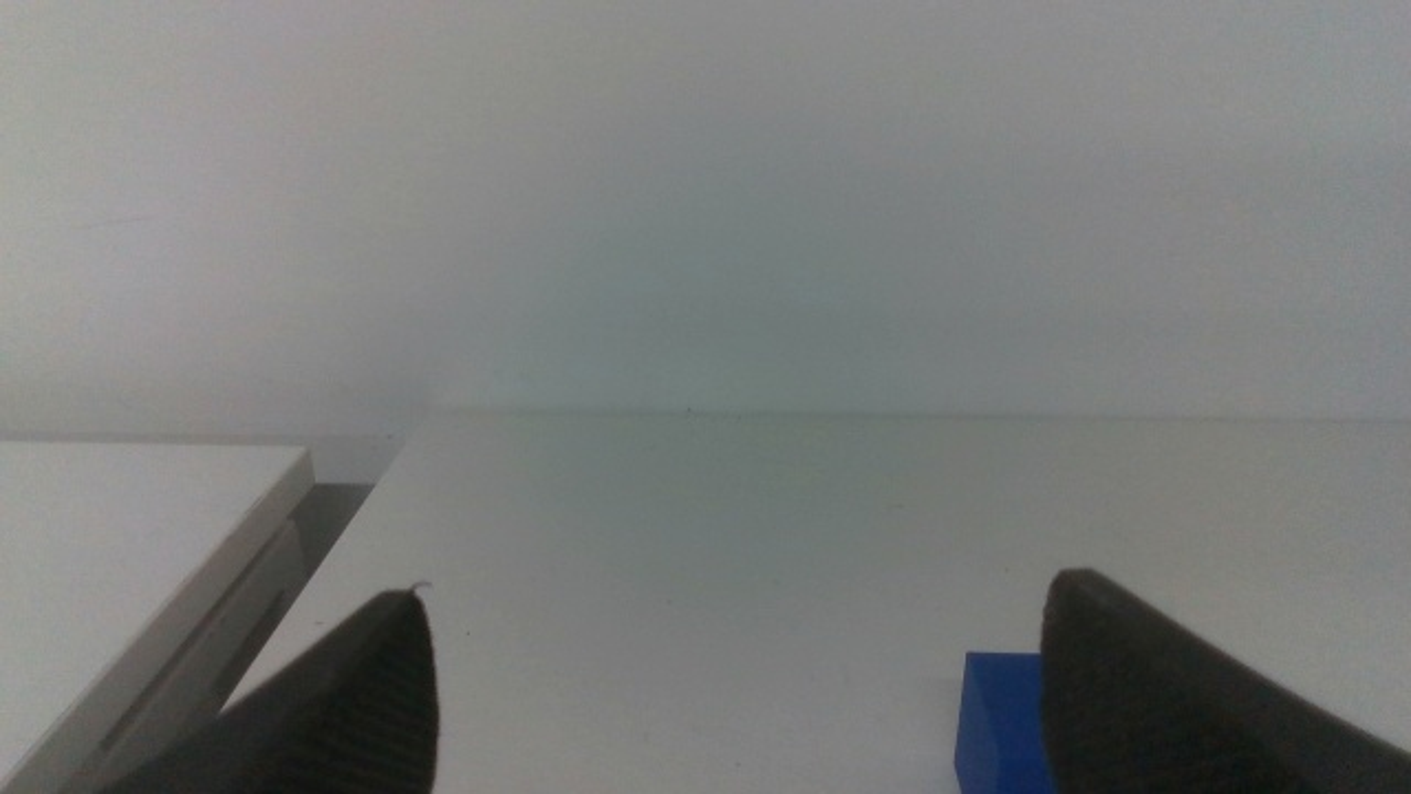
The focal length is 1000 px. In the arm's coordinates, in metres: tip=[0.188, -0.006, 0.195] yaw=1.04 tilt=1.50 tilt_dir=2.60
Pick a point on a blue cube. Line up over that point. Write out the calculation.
Blue cube: pixel (1004, 717)
Going straight down, the gripper lands: below the image
Error right in the image ≈ 0.101 m
Error up in the image ≈ 0.156 m
Image right, in the arm's axes = (cos(yaw), sin(yaw)) = (cos(1.04), sin(1.04)) = (0.506, 0.862)
Image up, in the arm's axes = (-sin(yaw), cos(yaw)) = (-0.862, 0.506)
Move = error right * image right + error up * image up = 0.101 * (0.506, 0.862) + 0.156 * (-0.862, 0.506) = (-0.083, 0.166) m
New position = tip + move = (0.188, -0.006) + (-0.083, 0.166) = (0.105, 0.160) m
Distance to move = sqrt((-0.083)^2 + 0.166^2) = 0.186 m
Lined up to begin with (within 0.02 m)? 0.186 >= 0.02, so no
